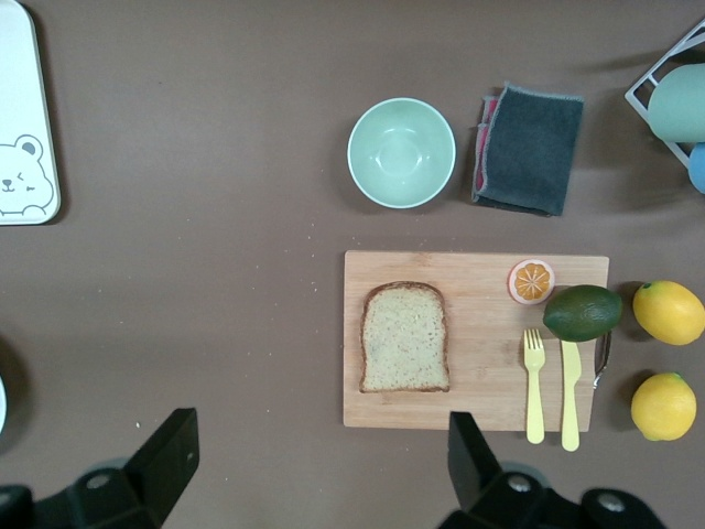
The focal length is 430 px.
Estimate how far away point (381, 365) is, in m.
0.540
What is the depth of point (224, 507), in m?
0.616
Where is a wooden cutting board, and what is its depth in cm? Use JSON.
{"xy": [488, 322], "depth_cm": 54.2}
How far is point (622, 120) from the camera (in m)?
0.509
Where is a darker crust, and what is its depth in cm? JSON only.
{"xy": [408, 285], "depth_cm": 52.2}
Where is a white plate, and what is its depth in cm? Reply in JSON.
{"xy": [30, 201], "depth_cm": 54.6}
